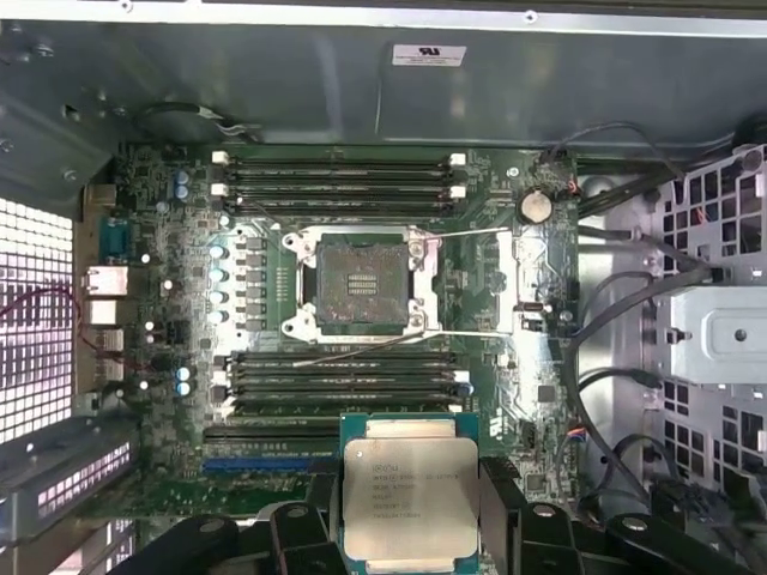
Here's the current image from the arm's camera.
### Please tell me whether the small flat square cpu or the square black-framed socket is farther from the camera.
A. the small flat square cpu
B. the square black-framed socket
B

### To grasp the square black-framed socket, what opening width is needed?
A. 3.1 centimetres
B. 5.9 centimetres
C. 1.6 centimetres
D. 0.8 centimetres
B

### How far are the small flat square cpu located at [408, 496] and the green motherboard located at [169, 361] from each other?
A. 13.0 centimetres
B. 21.6 centimetres
B

